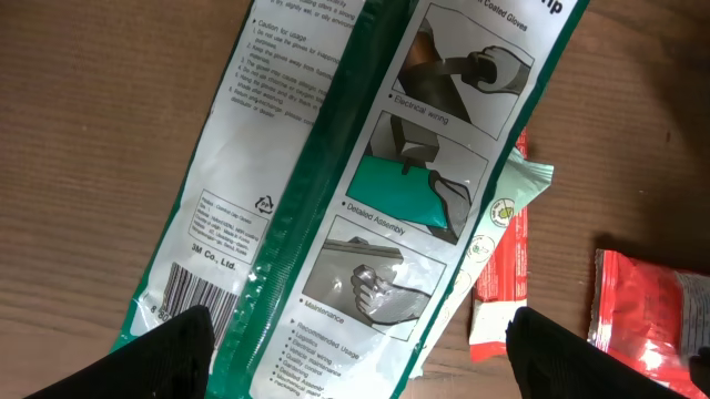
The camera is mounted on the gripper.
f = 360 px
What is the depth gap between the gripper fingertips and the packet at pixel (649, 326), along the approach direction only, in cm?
6.1 cm
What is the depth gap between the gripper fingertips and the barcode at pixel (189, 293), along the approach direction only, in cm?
5.9 cm
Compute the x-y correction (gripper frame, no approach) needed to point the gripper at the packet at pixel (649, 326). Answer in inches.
right by 5.7 in; down by 2.4 in
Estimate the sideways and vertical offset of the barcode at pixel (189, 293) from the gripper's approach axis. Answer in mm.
left by 77 mm; down by 39 mm
